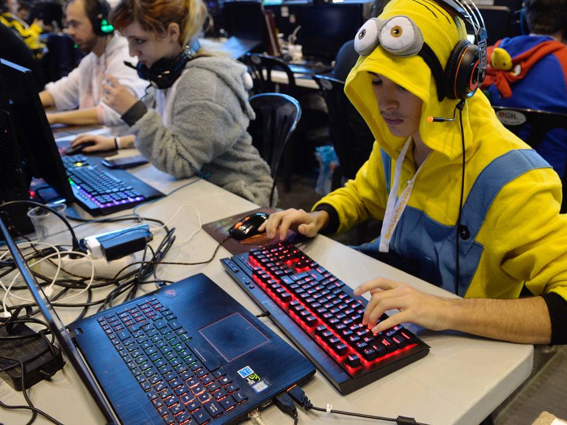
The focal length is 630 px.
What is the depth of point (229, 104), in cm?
177.2
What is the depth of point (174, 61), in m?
1.834
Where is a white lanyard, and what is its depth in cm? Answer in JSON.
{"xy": [397, 201], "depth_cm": 129.6}
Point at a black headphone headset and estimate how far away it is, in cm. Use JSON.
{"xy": [462, 52], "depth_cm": 107.5}
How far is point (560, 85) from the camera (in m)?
1.929
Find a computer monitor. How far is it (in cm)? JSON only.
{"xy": [33, 132], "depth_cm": 148.1}
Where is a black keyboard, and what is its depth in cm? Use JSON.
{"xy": [323, 317], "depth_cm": 103.7}
